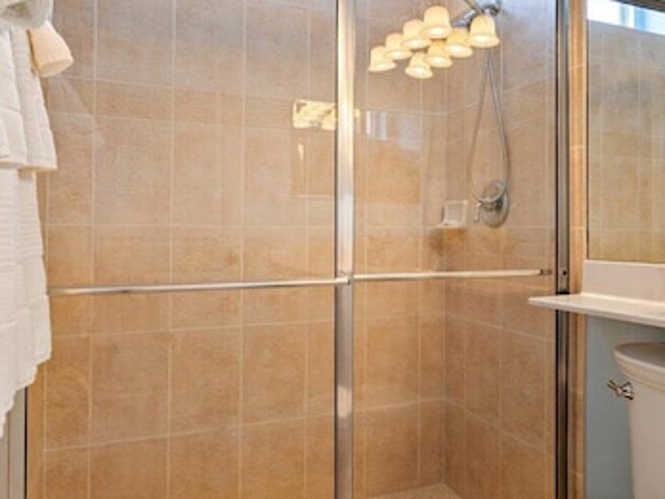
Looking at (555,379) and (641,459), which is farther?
(555,379)

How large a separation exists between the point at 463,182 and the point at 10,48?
1.40 metres

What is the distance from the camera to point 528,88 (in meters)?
1.77

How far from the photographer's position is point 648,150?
1503 mm

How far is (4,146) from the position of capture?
2.20 feet

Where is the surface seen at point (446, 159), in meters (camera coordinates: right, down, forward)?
(0.39, -0.31, 1.86)

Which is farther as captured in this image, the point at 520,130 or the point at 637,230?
the point at 520,130

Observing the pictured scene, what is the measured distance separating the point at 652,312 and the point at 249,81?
1.37 meters

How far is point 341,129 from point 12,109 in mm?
956

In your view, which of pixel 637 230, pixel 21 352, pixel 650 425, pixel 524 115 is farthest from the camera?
pixel 524 115

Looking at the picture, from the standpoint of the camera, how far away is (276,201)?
5.95 feet

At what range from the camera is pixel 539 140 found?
1757 millimetres

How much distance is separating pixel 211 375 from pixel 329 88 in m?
1.02

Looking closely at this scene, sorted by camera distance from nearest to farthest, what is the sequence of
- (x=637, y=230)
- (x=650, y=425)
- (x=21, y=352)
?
(x=21, y=352)
(x=650, y=425)
(x=637, y=230)

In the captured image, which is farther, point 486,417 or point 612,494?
point 486,417

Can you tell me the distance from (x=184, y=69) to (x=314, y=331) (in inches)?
36.4

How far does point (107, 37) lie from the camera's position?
1.71 m

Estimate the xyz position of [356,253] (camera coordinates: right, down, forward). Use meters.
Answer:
(0.08, 0.01, 1.68)

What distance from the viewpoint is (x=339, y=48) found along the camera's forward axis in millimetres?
1575

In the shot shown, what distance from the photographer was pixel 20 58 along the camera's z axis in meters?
0.85

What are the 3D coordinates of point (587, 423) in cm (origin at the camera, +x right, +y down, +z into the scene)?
(79, 53, 166)

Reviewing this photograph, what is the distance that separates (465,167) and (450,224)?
0.21 m

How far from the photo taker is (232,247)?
5.92 feet
